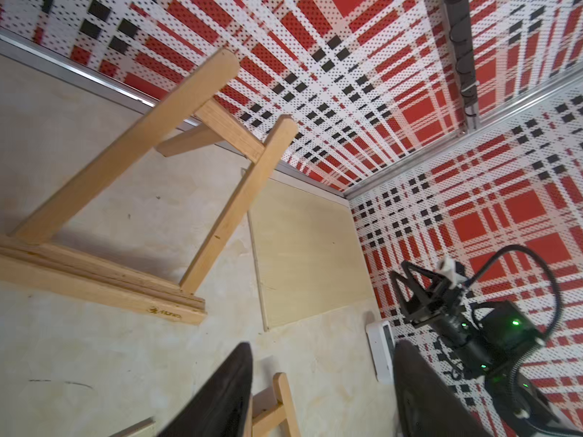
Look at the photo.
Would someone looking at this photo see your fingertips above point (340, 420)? Yes.
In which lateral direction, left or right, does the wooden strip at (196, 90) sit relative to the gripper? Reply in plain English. Going by the photo, left.
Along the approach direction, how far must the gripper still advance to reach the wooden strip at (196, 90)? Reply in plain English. Something like 0.146 metres.
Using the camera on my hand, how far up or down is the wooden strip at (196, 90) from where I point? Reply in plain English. 0.084 metres up in the tool frame.
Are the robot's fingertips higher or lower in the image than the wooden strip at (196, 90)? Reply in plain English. The robot's fingertips are lower in the image.
